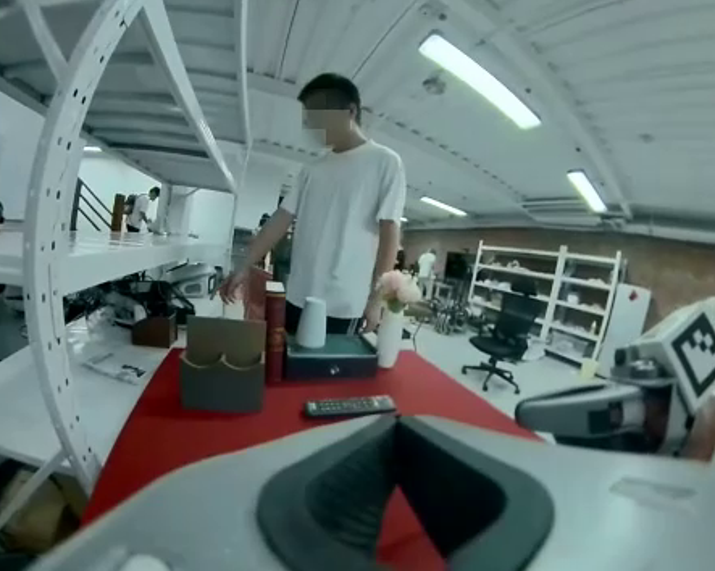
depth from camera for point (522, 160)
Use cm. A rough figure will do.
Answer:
274
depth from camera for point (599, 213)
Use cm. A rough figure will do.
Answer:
286
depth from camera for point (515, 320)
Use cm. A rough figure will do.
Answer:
234
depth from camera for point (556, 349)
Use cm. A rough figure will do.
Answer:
323
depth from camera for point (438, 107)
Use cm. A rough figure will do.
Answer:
229
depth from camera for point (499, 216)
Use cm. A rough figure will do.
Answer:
486
